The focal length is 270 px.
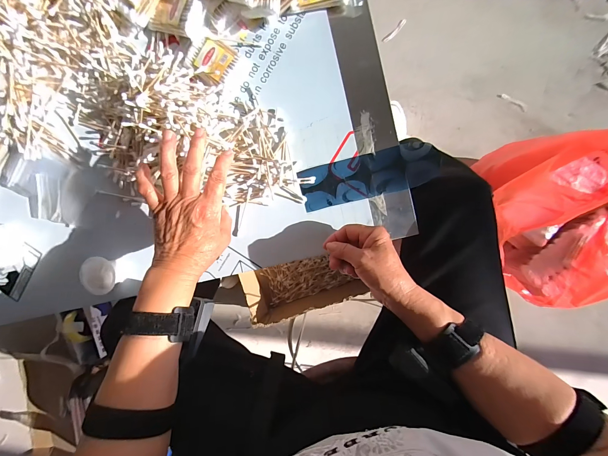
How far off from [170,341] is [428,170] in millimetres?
374

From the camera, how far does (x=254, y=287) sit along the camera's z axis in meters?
0.780

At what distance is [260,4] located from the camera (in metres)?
0.343

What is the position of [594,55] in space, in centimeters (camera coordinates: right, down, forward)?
(81.2, -48.2, 76.1)

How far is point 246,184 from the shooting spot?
0.393 metres

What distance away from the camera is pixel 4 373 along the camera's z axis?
0.953 m

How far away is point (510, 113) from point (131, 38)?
0.942 metres

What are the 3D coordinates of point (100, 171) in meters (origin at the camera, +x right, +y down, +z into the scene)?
(-0.306, -0.085, 0.409)

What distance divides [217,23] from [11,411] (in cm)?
143.3

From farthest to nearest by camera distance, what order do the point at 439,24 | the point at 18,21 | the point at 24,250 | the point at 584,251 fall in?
the point at 439,24
the point at 584,251
the point at 24,250
the point at 18,21

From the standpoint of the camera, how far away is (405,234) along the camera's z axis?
37.8cm

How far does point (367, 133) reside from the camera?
377 millimetres

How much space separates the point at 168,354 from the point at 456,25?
1.037m

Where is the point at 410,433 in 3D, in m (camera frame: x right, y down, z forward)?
(0.077, 0.148, 0.196)

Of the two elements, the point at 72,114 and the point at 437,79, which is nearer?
the point at 72,114

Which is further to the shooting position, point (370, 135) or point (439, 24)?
point (439, 24)

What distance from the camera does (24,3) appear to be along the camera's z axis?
1.143ft

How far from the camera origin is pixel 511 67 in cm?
78.4

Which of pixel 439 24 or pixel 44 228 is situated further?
pixel 439 24

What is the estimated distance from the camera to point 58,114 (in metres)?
0.408

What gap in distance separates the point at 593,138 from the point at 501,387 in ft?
1.542

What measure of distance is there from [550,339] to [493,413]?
75.1cm

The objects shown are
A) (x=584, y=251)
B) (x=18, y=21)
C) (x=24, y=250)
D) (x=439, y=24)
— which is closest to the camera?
(x=18, y=21)
